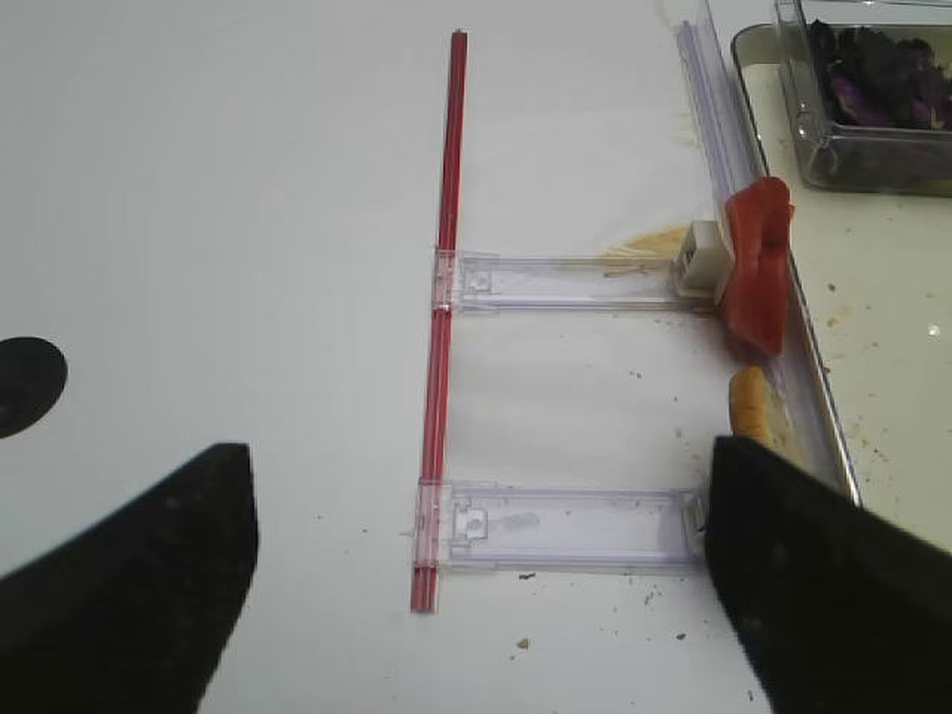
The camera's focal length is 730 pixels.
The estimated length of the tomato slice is 3 inches.
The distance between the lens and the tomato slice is 14 inches.
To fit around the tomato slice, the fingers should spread 1 inch.
